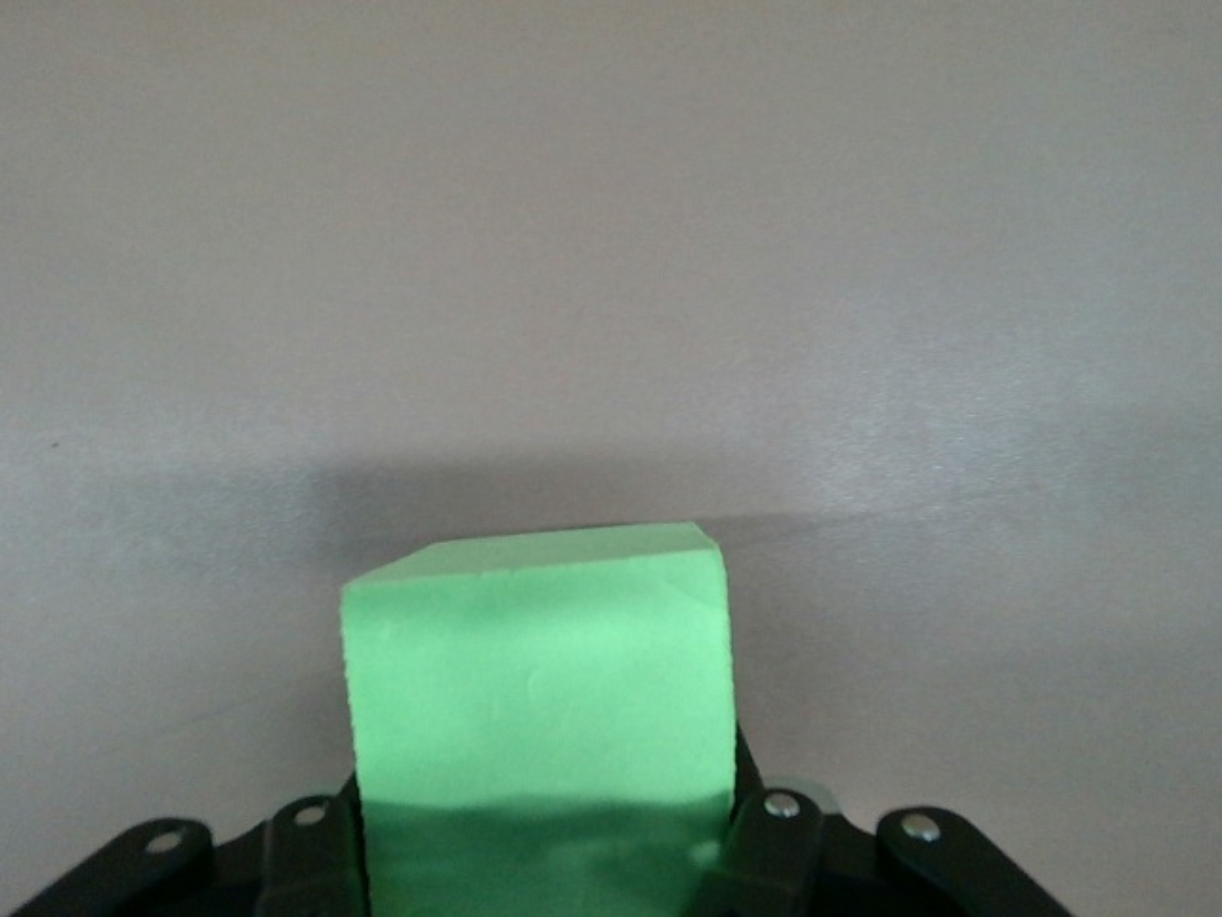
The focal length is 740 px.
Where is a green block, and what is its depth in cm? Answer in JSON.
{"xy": [541, 679], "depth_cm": 11.3}
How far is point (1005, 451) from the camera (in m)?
0.20
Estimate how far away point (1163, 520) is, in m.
0.20
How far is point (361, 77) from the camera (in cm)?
22.0
